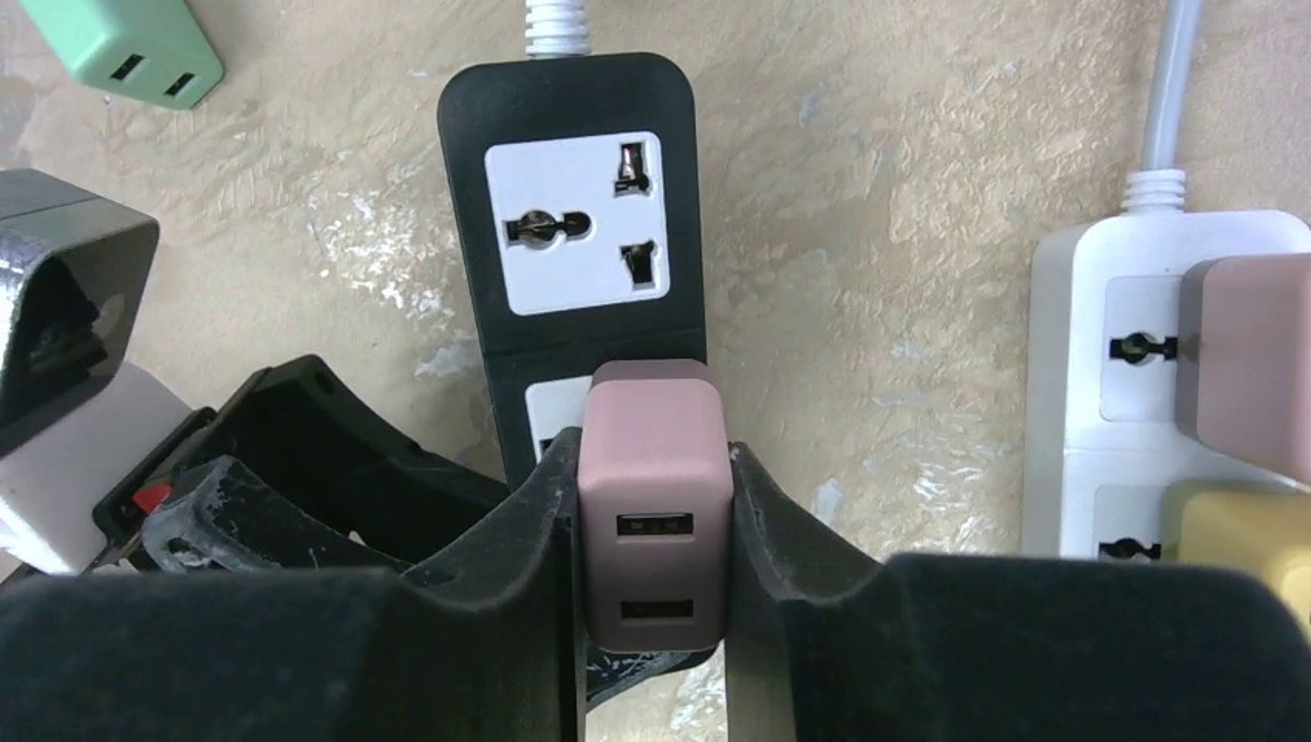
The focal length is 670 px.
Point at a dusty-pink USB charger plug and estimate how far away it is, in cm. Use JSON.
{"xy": [654, 464], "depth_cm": 10.7}
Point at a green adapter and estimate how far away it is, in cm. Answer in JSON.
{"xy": [124, 47], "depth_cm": 20.0}
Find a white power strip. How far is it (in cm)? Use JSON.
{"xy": [1106, 280], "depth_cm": 15.4}
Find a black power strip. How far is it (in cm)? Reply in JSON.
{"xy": [574, 201], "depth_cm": 12.9}
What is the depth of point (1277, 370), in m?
0.116
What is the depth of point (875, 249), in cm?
19.4
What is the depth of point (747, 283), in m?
0.203
